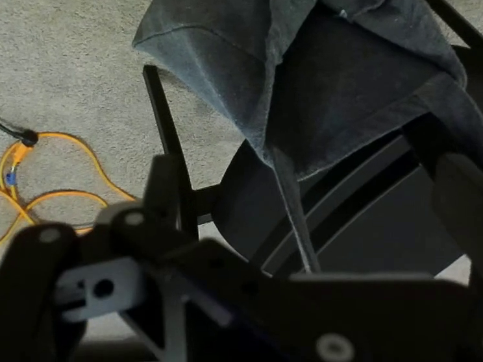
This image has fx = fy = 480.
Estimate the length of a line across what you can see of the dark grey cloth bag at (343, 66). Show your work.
Actual span ≈ 16.3 cm
Opposite edges: (243, 133), (428, 10)
Span in the image = √((428 - 243)² + (133 - 10)²) = 222 px
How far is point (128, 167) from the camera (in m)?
1.18
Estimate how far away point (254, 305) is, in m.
0.08
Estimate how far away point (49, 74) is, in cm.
98.5
